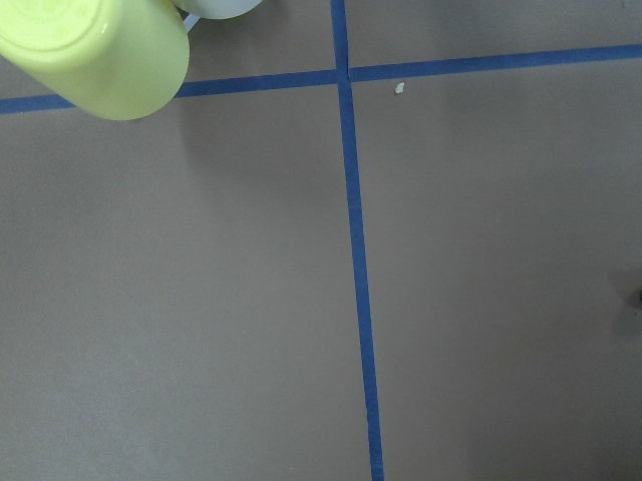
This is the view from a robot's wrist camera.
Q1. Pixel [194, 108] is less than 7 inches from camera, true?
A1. Nope.

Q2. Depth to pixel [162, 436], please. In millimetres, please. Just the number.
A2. 361

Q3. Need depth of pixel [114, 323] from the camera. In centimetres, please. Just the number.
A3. 34.7

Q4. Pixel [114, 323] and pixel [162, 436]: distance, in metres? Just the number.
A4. 0.096

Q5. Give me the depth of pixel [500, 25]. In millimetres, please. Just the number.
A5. 332

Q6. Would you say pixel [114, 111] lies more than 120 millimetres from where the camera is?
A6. Yep.

